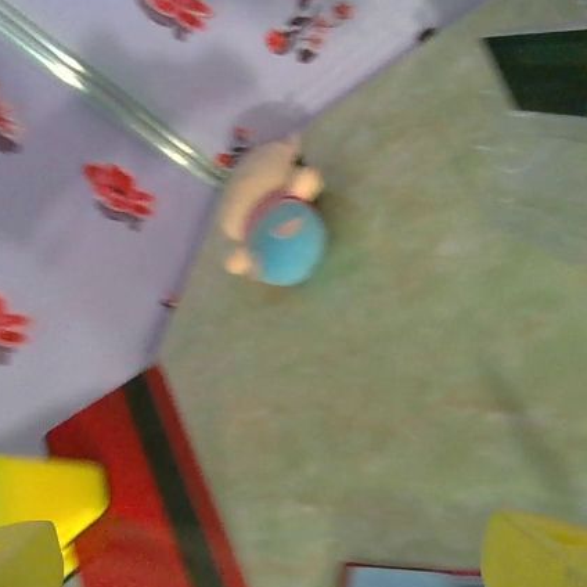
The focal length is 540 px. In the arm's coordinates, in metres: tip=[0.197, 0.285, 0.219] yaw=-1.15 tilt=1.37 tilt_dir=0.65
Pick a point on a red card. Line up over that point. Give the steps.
Red card: at (154, 530)
Spot straight below the gripper: right of the image
Gap right in the image ≈ -0.074 m
Gap up in the image ≈ 0.038 m
Image right, in the arm's axes = (cos(yaw), sin(yaw)) = (cos(-1.15), sin(-1.15)) = (0.408, -0.913)
Image up, in the arm's axes = (-sin(yaw), cos(yaw)) = (0.913, 0.408)
Move = gap right * image right + gap up * image up = -0.074 * (0.408, -0.913) + 0.038 * (0.913, 0.408) = (0.005, 0.083) m
Target = tip + move = (0.197, 0.285) + (0.005, 0.083) = (0.202, 0.368) m
Distance to move = sqrt(0.005^2 + 0.083^2) = 0.083 m
Already lined up (within 0.02 m)? 0.083 >= 0.02, so no
